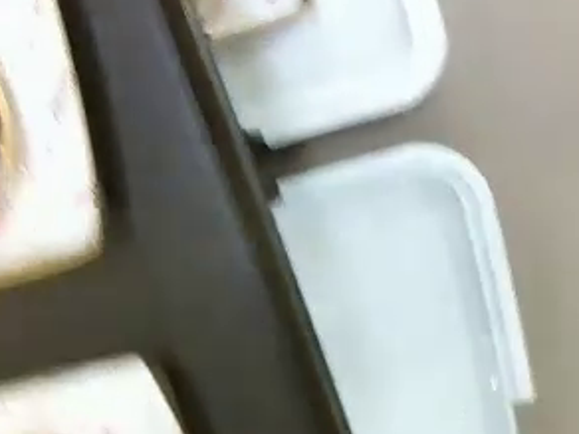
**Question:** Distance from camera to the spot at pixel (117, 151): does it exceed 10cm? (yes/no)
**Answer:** Yes

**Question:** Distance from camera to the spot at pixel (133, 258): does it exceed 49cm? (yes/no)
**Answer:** No

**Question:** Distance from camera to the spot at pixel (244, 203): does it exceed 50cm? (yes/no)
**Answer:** No

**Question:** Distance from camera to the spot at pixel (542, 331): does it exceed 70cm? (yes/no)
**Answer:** No

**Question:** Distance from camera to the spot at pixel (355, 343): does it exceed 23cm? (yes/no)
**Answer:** Yes

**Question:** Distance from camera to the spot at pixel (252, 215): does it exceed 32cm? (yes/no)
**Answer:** No

